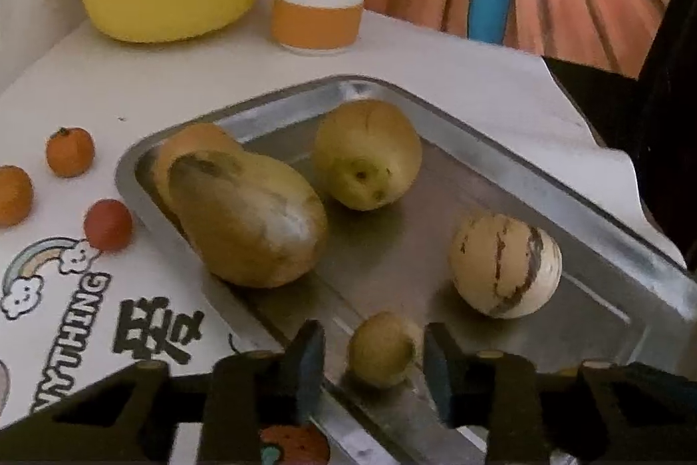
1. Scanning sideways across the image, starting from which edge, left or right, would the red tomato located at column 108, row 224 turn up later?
Right
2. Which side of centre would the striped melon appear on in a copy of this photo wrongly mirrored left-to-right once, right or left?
Left
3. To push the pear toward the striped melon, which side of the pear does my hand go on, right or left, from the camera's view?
Left
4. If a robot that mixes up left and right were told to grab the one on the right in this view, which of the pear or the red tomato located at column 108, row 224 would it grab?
The red tomato
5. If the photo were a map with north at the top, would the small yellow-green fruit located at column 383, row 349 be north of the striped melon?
No
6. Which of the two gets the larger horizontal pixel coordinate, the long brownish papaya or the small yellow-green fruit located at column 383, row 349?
The small yellow-green fruit
